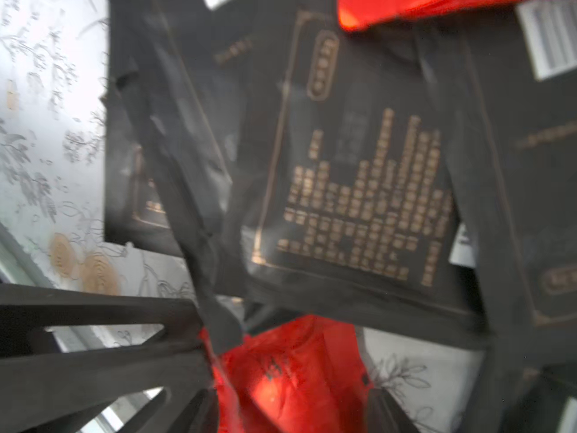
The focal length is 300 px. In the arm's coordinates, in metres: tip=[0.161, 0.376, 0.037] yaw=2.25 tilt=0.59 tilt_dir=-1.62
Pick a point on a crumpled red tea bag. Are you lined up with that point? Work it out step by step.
Crumpled red tea bag: pixel (284, 411)
Spot straight below the gripper: (304, 392)
Gap right in the image ≈ -0.006 m
Gap up in the image ≈ -0.008 m
Image right, in the arm's axes = (cos(yaw), sin(yaw)) = (cos(2.25), sin(2.25)) = (-0.628, 0.778)
Image up, in the arm's axes = (-sin(yaw), cos(yaw)) = (-0.778, -0.628)
Move = gap right · image right + gap up · image up = -0.006 · (-0.628, 0.778) + (-0.008) · (-0.778, -0.628) = (0.010, 0.000) m
Target = tip + move = (0.161, 0.376) + (0.010, 0.000) = (0.171, 0.376) m
Length of the move = √(0.010² + 0.000²) = 0.010 m
Lined up (within 0.02 m)? 0.010 < 0.02, so yes
